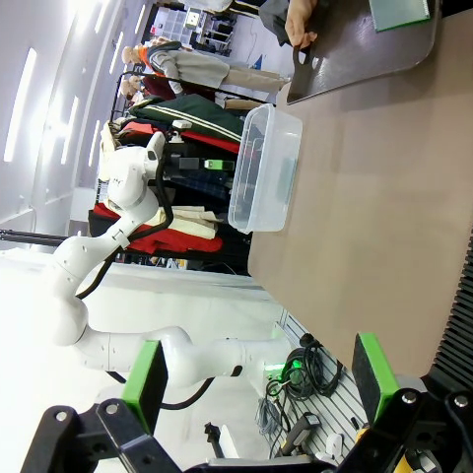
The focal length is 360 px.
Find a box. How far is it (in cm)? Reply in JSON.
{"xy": [263, 181], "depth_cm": 82.0}
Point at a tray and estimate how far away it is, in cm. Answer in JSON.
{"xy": [371, 50], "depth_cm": 49.4}
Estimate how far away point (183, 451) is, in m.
1.377
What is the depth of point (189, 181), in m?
1.881
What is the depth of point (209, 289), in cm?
204.8
